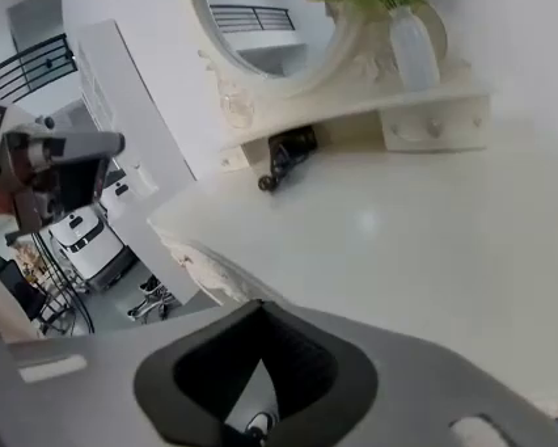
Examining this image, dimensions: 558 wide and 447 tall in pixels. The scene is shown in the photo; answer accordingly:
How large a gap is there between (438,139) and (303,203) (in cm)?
22.9

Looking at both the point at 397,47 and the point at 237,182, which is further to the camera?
the point at 237,182

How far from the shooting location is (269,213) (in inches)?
12.38

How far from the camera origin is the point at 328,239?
0.719ft

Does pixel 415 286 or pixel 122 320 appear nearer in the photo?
pixel 415 286

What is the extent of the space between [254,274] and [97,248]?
2666mm

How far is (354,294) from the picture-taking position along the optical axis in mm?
156

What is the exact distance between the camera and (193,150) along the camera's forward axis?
3.355 ft

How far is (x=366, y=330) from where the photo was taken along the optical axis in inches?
5.47

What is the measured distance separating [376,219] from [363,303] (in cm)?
10.3

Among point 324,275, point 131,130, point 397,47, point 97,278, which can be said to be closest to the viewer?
point 324,275

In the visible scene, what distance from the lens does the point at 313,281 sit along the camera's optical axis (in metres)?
0.183

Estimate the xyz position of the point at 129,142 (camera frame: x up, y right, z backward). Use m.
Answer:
(0.462, -0.862, -0.903)

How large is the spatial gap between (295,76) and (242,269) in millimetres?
462

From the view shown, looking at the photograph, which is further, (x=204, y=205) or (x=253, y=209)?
(x=204, y=205)

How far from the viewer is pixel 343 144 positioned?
0.428m

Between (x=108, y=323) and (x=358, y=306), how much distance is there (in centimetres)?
230.1

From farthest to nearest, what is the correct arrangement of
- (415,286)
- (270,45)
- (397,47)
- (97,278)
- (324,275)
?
(97,278), (270,45), (397,47), (324,275), (415,286)

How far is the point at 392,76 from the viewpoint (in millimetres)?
299

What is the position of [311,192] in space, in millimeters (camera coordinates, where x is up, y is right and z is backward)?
(51, 52, -317)

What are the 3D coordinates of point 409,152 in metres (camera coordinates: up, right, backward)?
(0.114, 0.219, -0.289)

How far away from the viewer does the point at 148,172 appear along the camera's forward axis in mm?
1023

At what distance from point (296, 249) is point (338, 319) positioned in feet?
0.311
